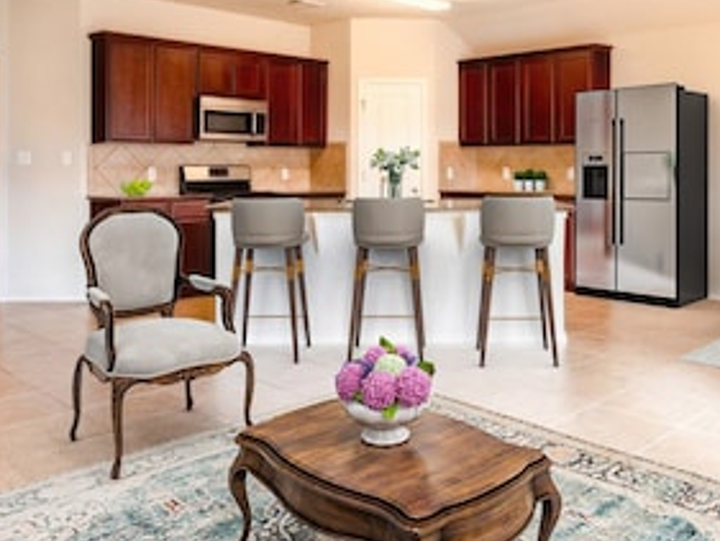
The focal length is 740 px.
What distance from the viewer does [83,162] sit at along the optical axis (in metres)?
6.71

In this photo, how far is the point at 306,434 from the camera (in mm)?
2255

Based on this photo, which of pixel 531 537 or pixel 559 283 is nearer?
pixel 531 537

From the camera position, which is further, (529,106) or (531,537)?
(529,106)

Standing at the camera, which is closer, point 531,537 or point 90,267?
point 531,537

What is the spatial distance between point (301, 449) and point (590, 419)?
182cm

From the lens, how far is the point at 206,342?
3219mm

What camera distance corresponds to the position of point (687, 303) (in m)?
6.20

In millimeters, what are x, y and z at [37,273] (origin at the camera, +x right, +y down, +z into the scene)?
(-2749, -27, 6683)

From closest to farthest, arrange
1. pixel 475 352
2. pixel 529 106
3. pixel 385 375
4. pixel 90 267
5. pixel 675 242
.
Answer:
pixel 385 375 < pixel 90 267 < pixel 475 352 < pixel 675 242 < pixel 529 106

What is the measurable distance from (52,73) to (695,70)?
18.9ft

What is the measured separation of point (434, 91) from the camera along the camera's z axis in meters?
7.62

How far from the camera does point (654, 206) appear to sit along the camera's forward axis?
6.15 meters

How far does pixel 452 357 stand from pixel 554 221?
105cm

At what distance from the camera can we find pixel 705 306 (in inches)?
242

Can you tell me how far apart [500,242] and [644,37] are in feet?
11.7

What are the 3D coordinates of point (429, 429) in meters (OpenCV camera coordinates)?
(0.22, 0.46, 2.28)

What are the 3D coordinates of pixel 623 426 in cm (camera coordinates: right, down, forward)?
(120, 68, 336)

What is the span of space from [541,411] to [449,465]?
1694 mm

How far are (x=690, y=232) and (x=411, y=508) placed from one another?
5.26 meters

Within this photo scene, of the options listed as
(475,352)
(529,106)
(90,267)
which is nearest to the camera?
(90,267)

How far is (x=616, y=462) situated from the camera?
2.96m

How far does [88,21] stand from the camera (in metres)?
6.45
